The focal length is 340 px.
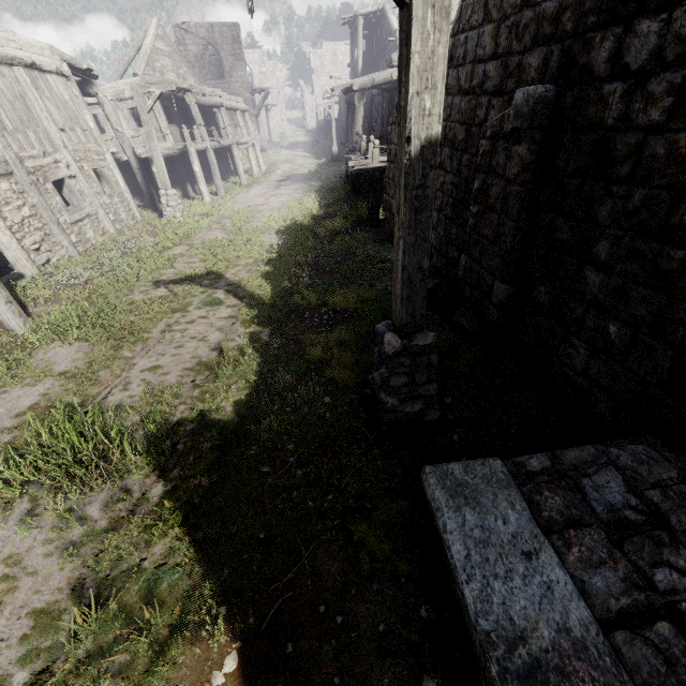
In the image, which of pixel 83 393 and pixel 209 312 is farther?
pixel 209 312

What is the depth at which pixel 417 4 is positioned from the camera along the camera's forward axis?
2.33 m

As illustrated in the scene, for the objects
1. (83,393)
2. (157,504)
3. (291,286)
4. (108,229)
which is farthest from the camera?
(108,229)

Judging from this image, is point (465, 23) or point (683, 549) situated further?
point (465, 23)

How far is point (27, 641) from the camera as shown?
2504 millimetres

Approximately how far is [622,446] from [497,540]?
5.57 ft

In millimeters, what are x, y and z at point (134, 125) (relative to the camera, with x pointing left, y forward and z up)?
(11472, 18875, 11944)

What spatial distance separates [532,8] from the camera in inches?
160

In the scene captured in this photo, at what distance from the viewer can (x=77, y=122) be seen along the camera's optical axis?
40.6ft

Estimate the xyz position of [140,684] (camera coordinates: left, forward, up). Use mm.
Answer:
(1386, 2354, -2342)

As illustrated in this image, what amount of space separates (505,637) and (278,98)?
223 ft

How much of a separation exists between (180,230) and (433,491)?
12.4 meters

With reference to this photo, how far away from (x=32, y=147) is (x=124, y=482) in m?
12.3

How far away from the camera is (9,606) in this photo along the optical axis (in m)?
2.71

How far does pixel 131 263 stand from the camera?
9352 mm

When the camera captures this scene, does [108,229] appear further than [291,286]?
Yes

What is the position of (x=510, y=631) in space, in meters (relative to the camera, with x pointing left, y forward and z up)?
(-0.99, 2.03, -1.71)

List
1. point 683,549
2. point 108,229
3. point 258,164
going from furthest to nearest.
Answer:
point 258,164, point 108,229, point 683,549

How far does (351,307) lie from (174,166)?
61.9 feet

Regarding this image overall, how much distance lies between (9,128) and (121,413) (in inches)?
435

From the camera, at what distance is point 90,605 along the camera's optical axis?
2693 mm

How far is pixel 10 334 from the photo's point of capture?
6.63 m

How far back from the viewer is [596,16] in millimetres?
3230
